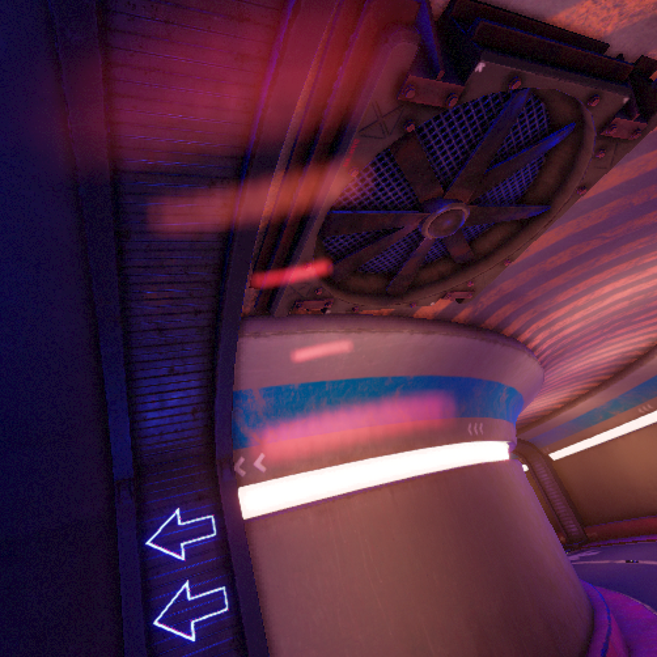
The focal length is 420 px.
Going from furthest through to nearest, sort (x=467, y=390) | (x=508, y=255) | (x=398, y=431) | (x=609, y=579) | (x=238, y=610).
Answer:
(x=609, y=579)
(x=467, y=390)
(x=398, y=431)
(x=508, y=255)
(x=238, y=610)

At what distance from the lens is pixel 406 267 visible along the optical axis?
29.0ft

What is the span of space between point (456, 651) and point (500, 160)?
38.0 feet

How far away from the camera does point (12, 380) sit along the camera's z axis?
757 cm

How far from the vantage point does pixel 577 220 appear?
1141 centimetres

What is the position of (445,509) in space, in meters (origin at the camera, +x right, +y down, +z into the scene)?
(3.61, 5.61, 13.36)

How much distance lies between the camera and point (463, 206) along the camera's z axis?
7410mm

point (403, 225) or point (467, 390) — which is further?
point (467, 390)

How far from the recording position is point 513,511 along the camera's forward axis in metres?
16.2

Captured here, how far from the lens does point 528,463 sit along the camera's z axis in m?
47.4

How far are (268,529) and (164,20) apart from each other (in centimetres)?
1001

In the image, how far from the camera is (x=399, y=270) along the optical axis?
8945 mm

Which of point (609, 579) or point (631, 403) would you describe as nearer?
point (609, 579)

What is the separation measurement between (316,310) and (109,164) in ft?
19.6

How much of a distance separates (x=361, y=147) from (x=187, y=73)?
2258 mm

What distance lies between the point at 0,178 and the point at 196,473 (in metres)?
6.88

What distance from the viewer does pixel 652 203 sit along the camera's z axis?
11690mm

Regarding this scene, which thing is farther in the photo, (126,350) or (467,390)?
(467,390)

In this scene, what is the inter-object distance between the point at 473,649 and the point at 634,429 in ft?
112

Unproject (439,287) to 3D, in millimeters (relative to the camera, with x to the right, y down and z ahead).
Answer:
(2589, -985, 9998)

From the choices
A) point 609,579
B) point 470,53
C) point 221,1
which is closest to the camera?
point 221,1

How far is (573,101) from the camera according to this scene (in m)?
6.52

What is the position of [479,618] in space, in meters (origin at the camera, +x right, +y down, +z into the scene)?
(4.10, 7.90, 11.86)
